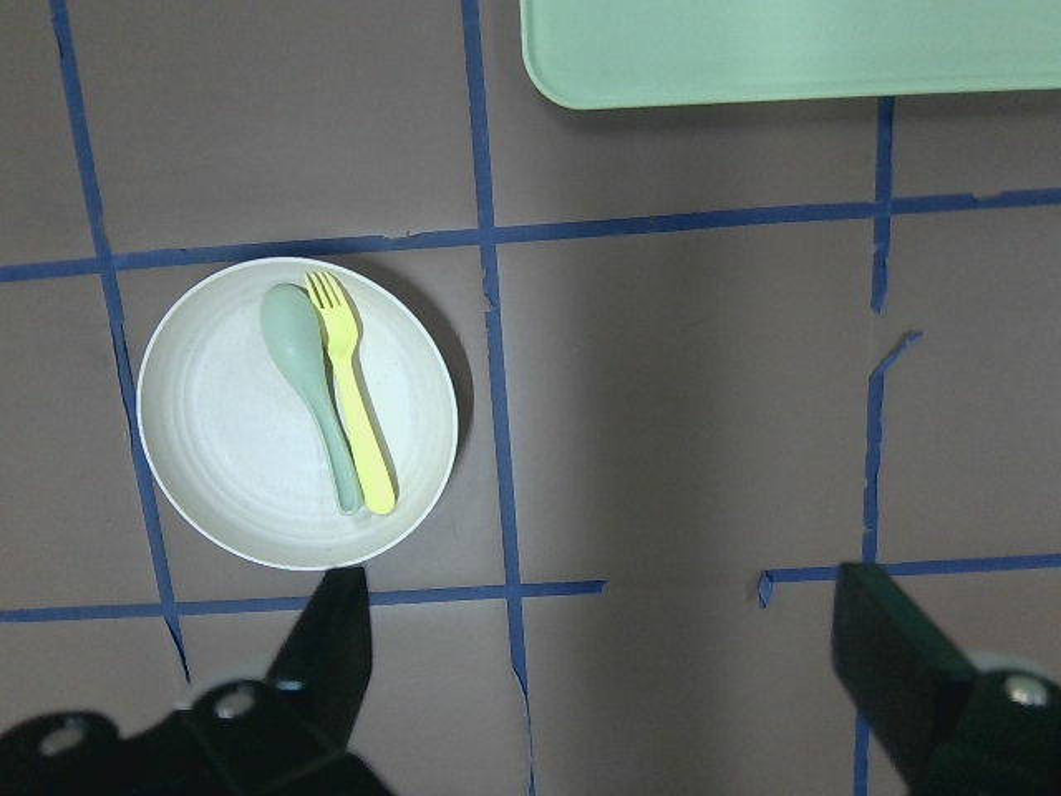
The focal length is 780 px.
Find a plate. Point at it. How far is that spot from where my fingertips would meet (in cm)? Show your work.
Where the fingertips would meet: pixel (599, 583), depth: about 15.9 cm
Plate: pixel (229, 438), depth: about 50.8 cm
Forward = object depth - fingertip depth = 50.8 - 15.9 = 34.9 cm
Right of the fingertips: about -21.8 cm
Down from the fingertips: about -1.0 cm
Total distance = sqrt(forward^2 + right^2 + down^2) = sqrt(34.9^2 + (-21.8)^2 + (-1.0)^2) = 41.2 cm
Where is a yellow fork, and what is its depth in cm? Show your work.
Position in the image: (325, 291)
Edges: (323, 272), (387, 513)
Apparent size = sqrt((387 - 323)^2 + (513 - 272)^2) = 249 px
Physical size: about 15.8 cm
Distance from the camera = focal length * physical size / apparent size = 780 * 15.8 / 249 = 49.5 cm
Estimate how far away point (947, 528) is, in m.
0.512
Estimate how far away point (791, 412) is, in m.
0.496
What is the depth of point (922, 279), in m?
0.476
